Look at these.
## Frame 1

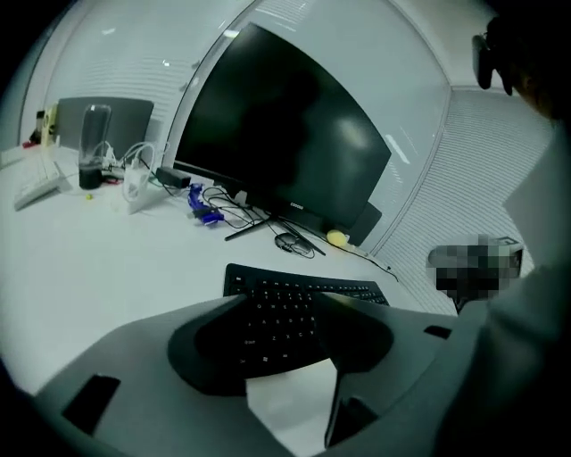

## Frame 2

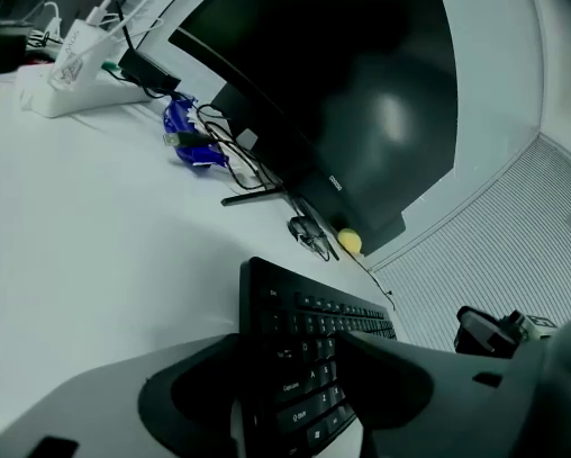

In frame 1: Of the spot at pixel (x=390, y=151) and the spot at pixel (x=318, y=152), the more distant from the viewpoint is the spot at pixel (x=390, y=151).
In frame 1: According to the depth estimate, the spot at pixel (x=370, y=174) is 0.436m from the camera.
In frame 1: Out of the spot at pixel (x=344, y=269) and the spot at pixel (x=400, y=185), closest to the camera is the spot at pixel (x=344, y=269).
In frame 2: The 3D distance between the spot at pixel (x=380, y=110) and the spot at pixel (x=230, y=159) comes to 0.241m.
